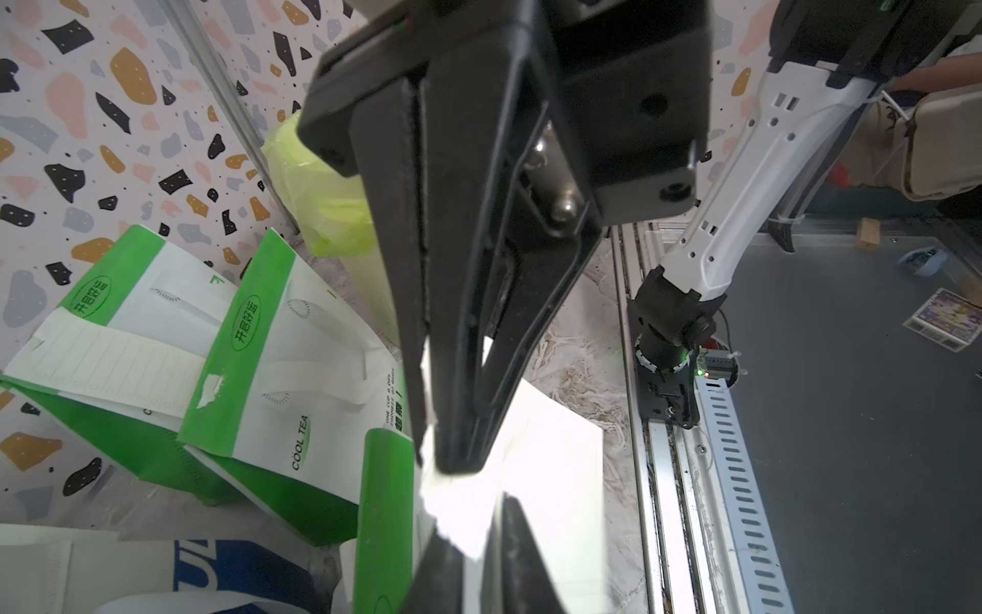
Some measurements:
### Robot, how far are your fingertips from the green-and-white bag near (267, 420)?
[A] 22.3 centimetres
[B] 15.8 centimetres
[A]

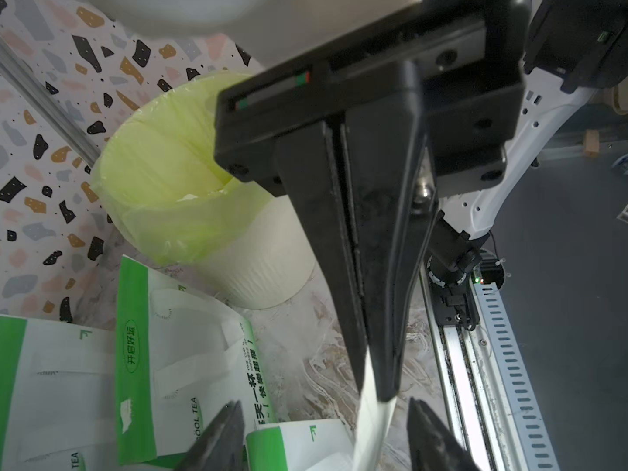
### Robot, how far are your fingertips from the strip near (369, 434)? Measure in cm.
1.5 centimetres.

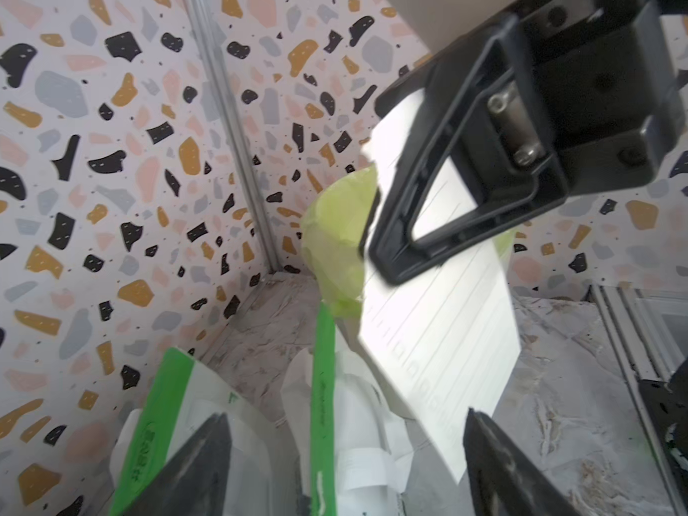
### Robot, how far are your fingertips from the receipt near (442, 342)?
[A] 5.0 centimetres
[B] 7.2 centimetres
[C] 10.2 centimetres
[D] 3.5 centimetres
[A]

